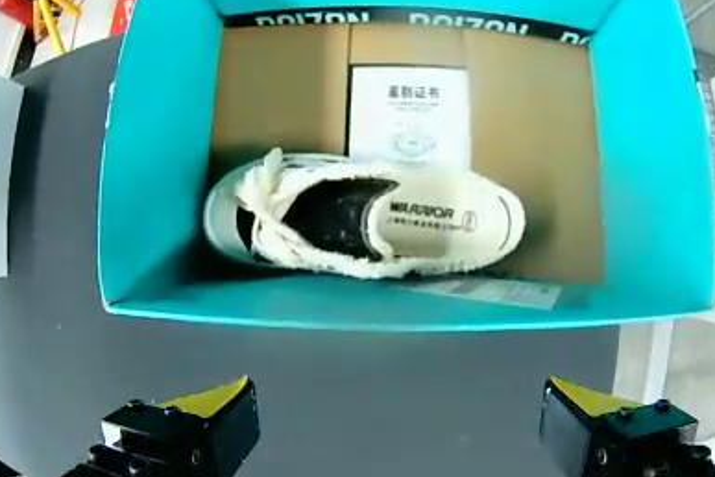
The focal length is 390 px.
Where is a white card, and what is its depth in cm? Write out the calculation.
Pixel: (411, 111)
Edge pixels: (349, 112), (469, 118)
Span in pixels = sqrt((469 - 349)^2 + (118 - 112)^2) = 120 px
Physical span ≈ 11.1 cm
Distance = focal length * physical span / span in pixels = 390 * 11.1 / 120 = 36.1 cm
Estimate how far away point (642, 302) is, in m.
0.255
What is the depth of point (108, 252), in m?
0.197
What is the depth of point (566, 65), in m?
0.338
